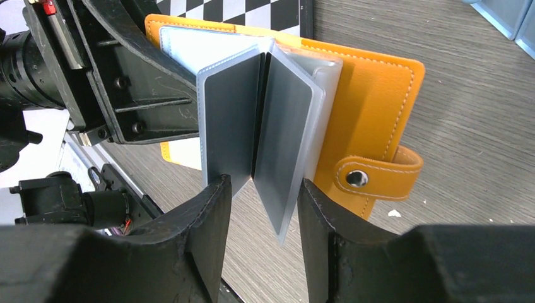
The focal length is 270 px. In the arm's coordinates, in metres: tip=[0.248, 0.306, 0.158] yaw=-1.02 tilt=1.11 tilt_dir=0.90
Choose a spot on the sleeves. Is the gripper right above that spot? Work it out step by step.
Sleeves: at (233, 120)
Spot straight below the gripper: (267, 183)
Offset right in the picture ≈ 0.000 m
Offset up in the picture ≈ 0.029 m
Picture right, in the arm's axes = (cos(yaw), sin(yaw)) = (cos(-1.02), sin(-1.02)) = (0.523, -0.852)
Picture up, in the arm's axes = (-sin(yaw), cos(yaw)) = (0.852, 0.523)
Move = offset right × picture right + offset up × picture up = 0.000 × (0.523, -0.852) + 0.029 × (0.852, 0.523) = (0.025, 0.015) m
Target = tip + move = (0.248, 0.306) + (0.025, 0.015) = (0.273, 0.321) m
Length of the move = √(0.025² + 0.015²) = 0.029 m
Lined up (within 0.02 m)? 0.029 ≥ 0.02, so no
